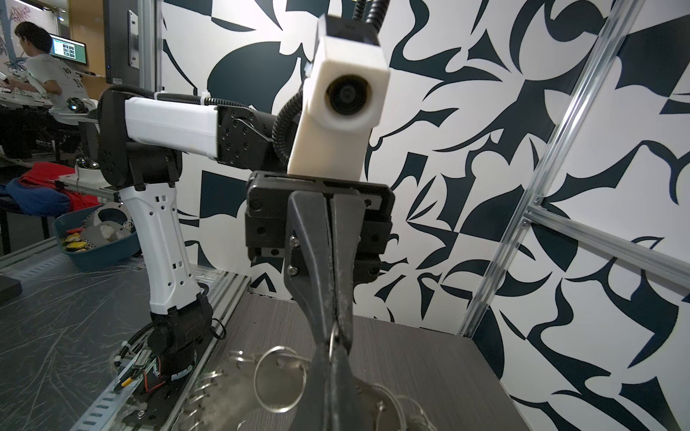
Judging by eye, the spot at pixel <399, 103> is 61.0 cm from the camera.
Judging by eye, the spot at pixel <139, 163> is 34.0 cm from the camera.
Judging by eye, the spot at pixel <389, 369> is 57.9 cm from the camera.
Judging by eye, the spot at pixel <571, 94> is 60.1 cm from the camera.
Judging by eye, the spot at pixel <419, 156> is 65.0 cm from the camera.
Judging by eye, the spot at pixel <96, 214> is 74.9 cm from the camera.
Seen from the camera, the spot at pixel <602, 54> lies at a depth of 55.8 cm.
